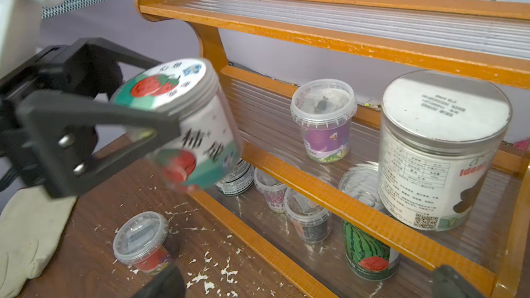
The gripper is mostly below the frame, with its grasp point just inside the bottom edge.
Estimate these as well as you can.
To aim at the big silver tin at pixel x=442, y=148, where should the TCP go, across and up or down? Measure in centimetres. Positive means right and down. 8.7, -0.3
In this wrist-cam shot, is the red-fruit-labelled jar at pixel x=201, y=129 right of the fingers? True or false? False
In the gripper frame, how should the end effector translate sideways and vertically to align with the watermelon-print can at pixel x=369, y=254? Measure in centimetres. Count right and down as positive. 7.0, 15.5
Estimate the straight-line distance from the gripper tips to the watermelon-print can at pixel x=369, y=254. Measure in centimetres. 22.2
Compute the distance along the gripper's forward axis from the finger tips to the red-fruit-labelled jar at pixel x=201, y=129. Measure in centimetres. 12.0
